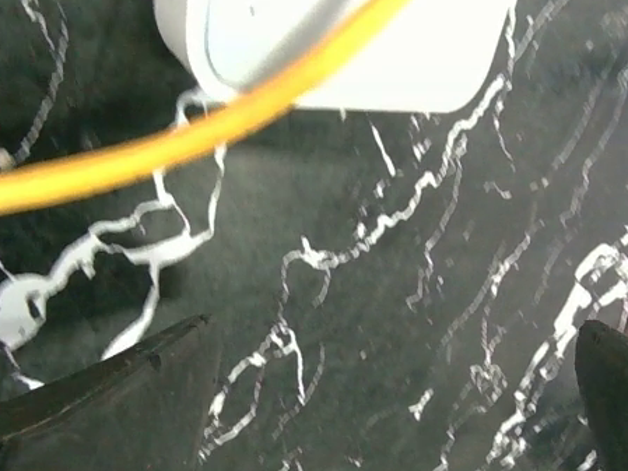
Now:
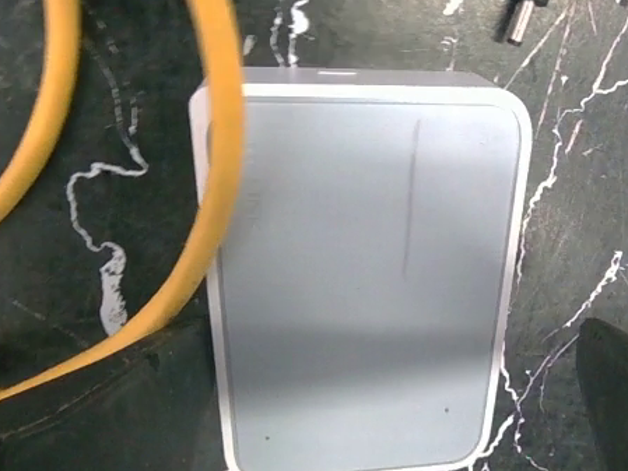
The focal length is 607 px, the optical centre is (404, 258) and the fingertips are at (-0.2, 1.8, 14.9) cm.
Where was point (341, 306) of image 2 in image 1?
out of view
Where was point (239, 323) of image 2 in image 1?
out of view
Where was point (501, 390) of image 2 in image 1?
[503, 41]
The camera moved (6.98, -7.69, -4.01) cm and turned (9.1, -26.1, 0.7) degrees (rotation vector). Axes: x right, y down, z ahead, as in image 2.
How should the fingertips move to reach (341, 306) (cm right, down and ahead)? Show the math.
Same point in image 1: out of view, so can't triangulate
Estimated depth ≈ 13.6 cm
Right of the camera = (x − centre x) × depth ÷ focal length = (341 − 404) × 13.6 ÷ 607 = -1.4 cm
Down from the camera = (y − centre y) × depth ÷ focal length = (306 − 258) × 13.6 ÷ 607 = 1.1 cm
Offset = (right, down, depth) − fingertips = (-1.4, 1.1, 13.6) − (-0.2, 1.8, 14.9) = (-1.2, -0.7, -1.3) cm
If I closed now, would that point be between the fingertips? maybe
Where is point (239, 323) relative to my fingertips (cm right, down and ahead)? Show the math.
Same point in image 1: out of view, so can't triangulate
Estimated depth ≈ 13.4 cm
Right of the camera = (x − centre x) × depth ÷ focal length = (239 − 404) × 13.4 ÷ 607 = -3.6 cm
Down from the camera = (y − centre y) × depth ÷ focal length = (323 − 258) × 13.4 ÷ 607 = 1.4 cm
Offset = (right, down, depth) − fingertips = (-3.6, 1.4, 13.4) − (-0.2, 1.8, 14.9) = (-3.4, -0.4, -1.5) cm
If I closed now, would that point be between the fingertips? maybe
